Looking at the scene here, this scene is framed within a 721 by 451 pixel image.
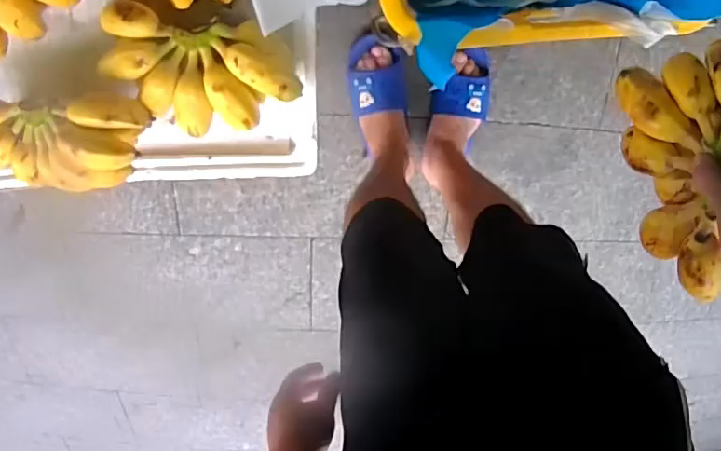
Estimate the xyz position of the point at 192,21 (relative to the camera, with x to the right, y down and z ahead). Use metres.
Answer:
(-0.196, -0.237, 0.621)

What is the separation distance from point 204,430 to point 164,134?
117.4cm

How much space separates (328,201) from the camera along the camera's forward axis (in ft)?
3.897

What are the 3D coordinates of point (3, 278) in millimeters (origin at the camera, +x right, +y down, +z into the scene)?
(-923, 136, 1278)

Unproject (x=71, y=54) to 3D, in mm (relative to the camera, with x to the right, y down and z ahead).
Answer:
(-389, -229, 680)

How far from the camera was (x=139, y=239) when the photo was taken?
1.215 m

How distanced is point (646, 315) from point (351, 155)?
0.934m

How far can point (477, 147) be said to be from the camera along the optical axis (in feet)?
3.745

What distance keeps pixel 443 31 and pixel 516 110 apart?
513 millimetres

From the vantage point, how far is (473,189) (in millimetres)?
887

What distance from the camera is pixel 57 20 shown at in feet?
2.146

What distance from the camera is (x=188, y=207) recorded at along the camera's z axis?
117.9cm

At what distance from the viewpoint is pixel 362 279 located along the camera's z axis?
616 millimetres

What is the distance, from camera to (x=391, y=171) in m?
0.923

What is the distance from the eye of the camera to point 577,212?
1.222 m

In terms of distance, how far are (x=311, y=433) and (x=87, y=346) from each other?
1.054 meters
